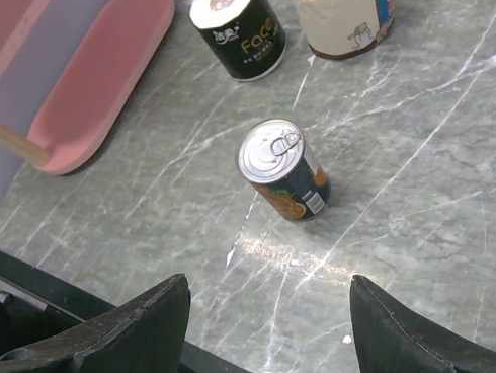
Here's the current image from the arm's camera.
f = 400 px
real length of the small brown tin can located at (275, 159):
122 mm
distance from the small brown tin can located at (275, 159) to the cream-wrapped roll located at (342, 25):
216 mm
more distant: the small brown tin can located at (275, 159) or the cream-wrapped roll located at (342, 25):
The cream-wrapped roll
the small brown tin can located at (275, 159)_width:
67 mm
